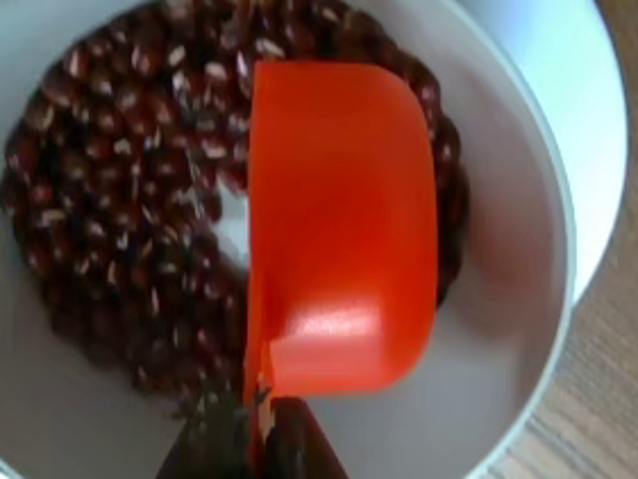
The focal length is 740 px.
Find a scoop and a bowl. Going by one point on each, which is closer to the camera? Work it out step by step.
Scoop: pixel (343, 185), depth ≈ 10.6 cm
Bowl: pixel (55, 412), depth ≈ 14.9 cm
Depths: 10.6 < 14.9
Answer: scoop
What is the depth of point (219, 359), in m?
0.165
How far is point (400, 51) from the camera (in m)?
0.147
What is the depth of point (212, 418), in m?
0.084
